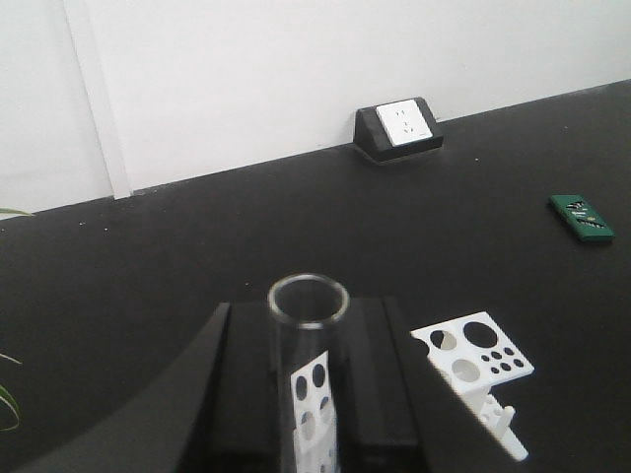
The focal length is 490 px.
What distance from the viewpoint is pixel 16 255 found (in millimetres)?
658

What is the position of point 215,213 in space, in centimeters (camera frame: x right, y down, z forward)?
(-13.8, -0.3, 74.5)

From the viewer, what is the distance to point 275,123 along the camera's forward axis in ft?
2.753

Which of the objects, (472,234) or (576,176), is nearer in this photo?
(472,234)

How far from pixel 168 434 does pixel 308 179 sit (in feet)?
2.501

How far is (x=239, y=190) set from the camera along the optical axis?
31.34 inches

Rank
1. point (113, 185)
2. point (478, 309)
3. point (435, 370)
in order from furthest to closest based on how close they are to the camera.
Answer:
point (113, 185)
point (478, 309)
point (435, 370)

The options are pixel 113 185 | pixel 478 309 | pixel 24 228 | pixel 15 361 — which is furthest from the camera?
pixel 113 185

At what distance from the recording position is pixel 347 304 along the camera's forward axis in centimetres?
10.3

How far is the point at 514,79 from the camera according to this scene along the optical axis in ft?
3.432

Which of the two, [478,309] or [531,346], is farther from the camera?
[478,309]

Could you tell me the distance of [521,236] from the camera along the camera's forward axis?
71.5 cm

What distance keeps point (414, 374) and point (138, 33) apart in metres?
0.685

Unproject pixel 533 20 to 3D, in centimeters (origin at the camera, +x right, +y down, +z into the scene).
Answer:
(45.5, -39.0, 97.8)

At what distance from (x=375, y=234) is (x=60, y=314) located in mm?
425

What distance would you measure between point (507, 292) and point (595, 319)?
0.101m

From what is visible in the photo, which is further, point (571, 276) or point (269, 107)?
point (269, 107)

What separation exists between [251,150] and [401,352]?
77.4 cm

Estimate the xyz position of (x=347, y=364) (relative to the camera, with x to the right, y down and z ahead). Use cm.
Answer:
(0.8, 2.8, 9.1)

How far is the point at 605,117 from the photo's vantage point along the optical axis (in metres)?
1.041

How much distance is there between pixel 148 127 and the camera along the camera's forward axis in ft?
2.436

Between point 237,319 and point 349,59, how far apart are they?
790 millimetres

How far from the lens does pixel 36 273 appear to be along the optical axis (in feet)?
2.077
